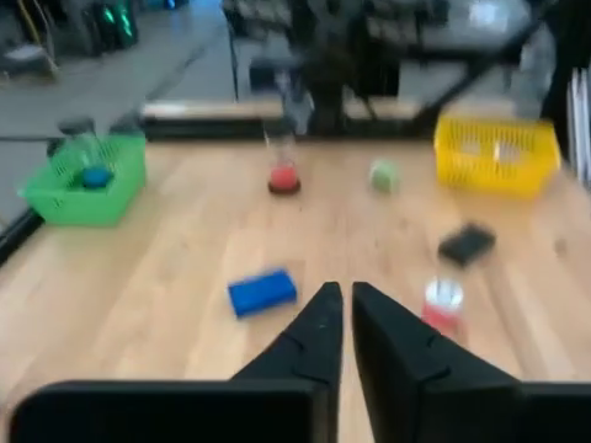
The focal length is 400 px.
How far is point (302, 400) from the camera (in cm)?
3.5
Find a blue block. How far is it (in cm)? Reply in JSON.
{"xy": [262, 291], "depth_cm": 38.7}
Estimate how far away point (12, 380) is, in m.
0.335
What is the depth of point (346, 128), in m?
0.672
